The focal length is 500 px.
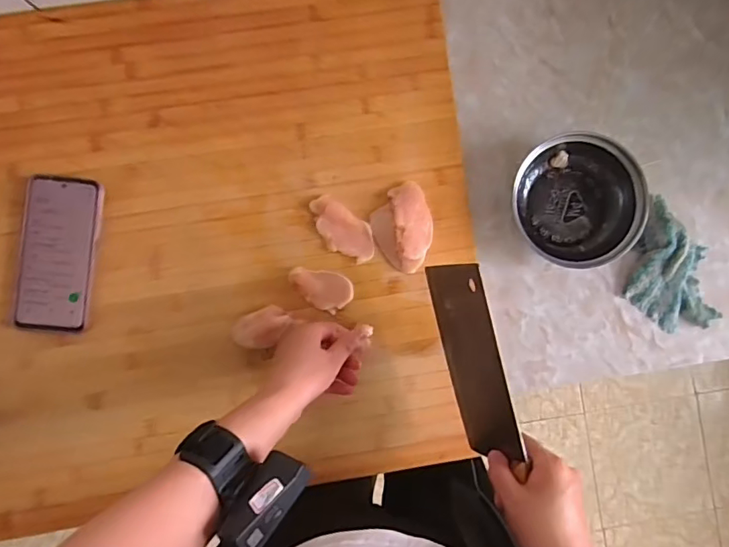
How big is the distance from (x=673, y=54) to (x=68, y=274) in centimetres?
73.3

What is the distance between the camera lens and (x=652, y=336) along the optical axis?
0.576 meters

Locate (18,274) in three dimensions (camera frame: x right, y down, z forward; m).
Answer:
(-0.368, 0.000, 0.558)

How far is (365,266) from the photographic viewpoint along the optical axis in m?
0.559

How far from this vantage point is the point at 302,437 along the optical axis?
21.81 inches

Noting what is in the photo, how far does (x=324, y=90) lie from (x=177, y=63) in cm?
16.6

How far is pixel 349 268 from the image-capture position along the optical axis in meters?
0.560

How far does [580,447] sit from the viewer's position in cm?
133.0

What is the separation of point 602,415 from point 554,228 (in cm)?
96.8

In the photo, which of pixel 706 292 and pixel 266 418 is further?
pixel 706 292

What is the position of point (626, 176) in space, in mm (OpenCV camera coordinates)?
(284, -105, 531)

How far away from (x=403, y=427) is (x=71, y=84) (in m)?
0.528

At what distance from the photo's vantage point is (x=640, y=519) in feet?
4.465

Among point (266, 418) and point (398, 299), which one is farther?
point (398, 299)

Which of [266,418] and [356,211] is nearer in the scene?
[266,418]

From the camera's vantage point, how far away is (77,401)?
0.570 metres

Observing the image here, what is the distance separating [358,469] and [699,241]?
47.5 centimetres

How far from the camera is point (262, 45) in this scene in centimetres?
56.9

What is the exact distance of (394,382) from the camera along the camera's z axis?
0.569 meters

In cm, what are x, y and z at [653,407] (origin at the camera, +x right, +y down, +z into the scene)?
(78.1, 36.0, 133.2)

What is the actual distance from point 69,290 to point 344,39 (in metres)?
0.407
